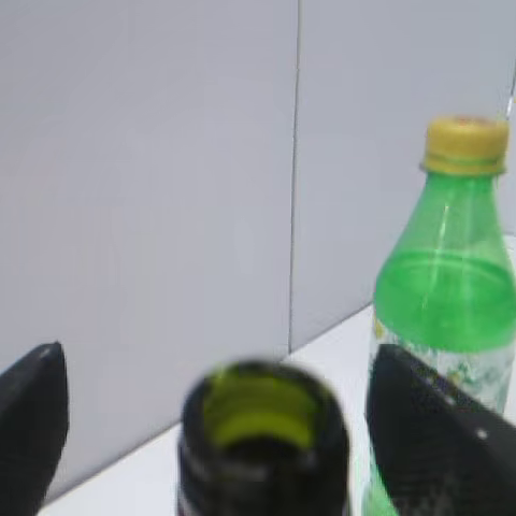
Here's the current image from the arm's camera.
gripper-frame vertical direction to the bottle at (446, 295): down
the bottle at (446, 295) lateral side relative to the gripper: right
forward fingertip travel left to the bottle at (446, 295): 9.8 centimetres
